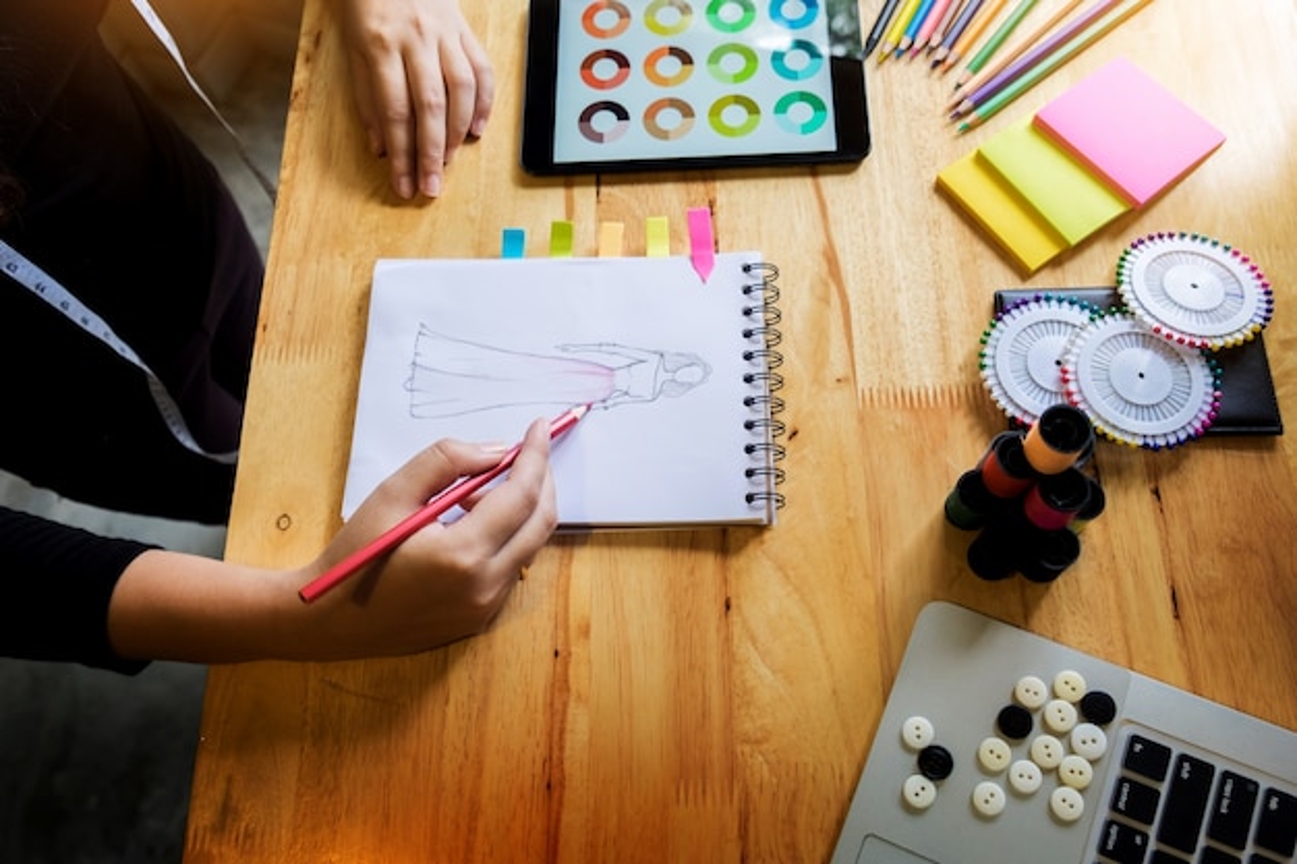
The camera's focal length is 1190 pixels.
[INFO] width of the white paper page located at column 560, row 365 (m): 0.133
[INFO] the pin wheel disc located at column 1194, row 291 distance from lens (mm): 599
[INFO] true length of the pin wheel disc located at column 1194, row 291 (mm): 82
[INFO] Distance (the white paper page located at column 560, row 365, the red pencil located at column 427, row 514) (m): 0.114
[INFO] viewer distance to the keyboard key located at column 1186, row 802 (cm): 53.1
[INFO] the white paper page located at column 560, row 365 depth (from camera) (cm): 61.5
